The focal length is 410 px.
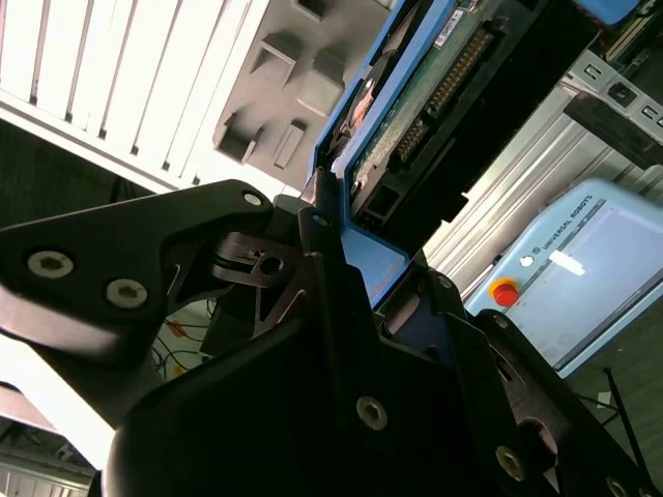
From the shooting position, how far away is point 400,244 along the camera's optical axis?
13.7 cm

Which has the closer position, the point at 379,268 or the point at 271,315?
the point at 271,315

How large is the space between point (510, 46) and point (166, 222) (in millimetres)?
97

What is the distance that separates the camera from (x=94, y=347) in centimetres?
6.5

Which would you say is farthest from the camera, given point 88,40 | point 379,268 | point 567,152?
point 567,152

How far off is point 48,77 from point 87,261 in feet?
1.66

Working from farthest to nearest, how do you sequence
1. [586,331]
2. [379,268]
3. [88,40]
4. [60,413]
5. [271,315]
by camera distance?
[586,331], [88,40], [379,268], [271,315], [60,413]

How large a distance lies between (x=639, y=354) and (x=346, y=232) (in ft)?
7.15

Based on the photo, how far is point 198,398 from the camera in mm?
61

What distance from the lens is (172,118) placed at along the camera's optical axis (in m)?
0.47

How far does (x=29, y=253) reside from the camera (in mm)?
67

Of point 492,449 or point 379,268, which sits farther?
point 379,268

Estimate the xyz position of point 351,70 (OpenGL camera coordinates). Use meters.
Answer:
(0.022, 0.182, -0.425)

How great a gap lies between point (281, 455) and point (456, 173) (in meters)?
0.10

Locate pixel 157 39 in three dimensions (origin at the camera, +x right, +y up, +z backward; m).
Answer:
(-0.180, 0.215, -0.424)

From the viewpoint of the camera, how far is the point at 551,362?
24.18 inches

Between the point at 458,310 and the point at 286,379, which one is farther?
the point at 458,310

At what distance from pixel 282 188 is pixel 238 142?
0.258 feet

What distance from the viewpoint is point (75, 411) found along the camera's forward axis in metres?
0.07

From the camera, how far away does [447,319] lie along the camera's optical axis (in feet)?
0.34

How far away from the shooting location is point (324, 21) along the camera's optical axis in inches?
15.76

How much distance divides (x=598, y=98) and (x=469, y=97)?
0.25 metres

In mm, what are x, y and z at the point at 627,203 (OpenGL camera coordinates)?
(337, 48, -461)
